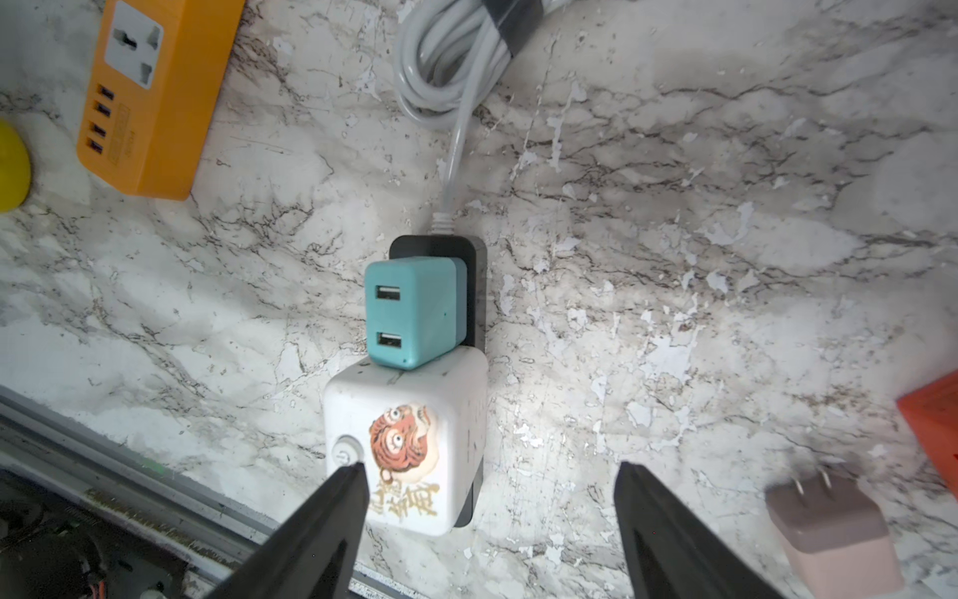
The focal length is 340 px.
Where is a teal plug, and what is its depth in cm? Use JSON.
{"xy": [414, 288], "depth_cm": 13.4}
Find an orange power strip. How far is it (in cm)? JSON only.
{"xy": [164, 44], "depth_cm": 18.7}
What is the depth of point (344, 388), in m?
0.130
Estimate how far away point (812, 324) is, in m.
0.179
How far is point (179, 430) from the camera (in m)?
0.265
